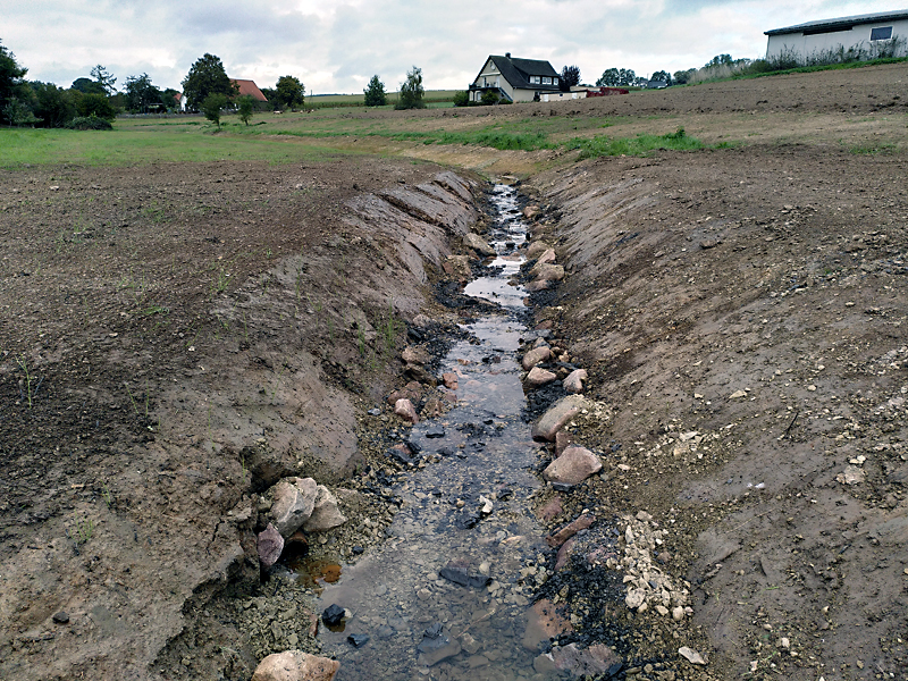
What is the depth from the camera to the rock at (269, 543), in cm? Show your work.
Edge pixels: (270, 523), (270, 567)
True span parallel to the image plane ≈ 37.9 cm
Span in the image = 567 − 523 = 44 px
Focal length ≈ 560 px
Depth = focal length × true span / span in the image = 560 × 37.9 / 44 = 482.4 cm
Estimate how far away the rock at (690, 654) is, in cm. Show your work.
Edge pixels: (681, 646), (704, 664)
True span parallel to the image plane ≈ 20.0 cm
Span in the image = √((704 − 681)² + (664 − 646)²) = 29 px
Depth = focal length × true span / span in the image = 560 × 20.0 / 29 = 386.2 cm
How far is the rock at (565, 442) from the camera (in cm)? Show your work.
Edge pixels: (561, 430), (559, 456)
True span parallel to the image plane ≈ 31.5 cm
Span in the image = √((561 − 559)² + (456 − 430)²) = 26 px
Depth = focal length × true span / span in the image = 560 × 31.5 / 26 = 678.5 cm
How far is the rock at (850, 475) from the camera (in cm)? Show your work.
Edge pixels: (836, 477), (864, 477)
True span parallel to the image plane ≈ 21.6 cm
Span in the image = 864 − 836 = 28 px
Depth = focal length × true span / span in the image = 560 × 21.6 / 28 = 432.0 cm
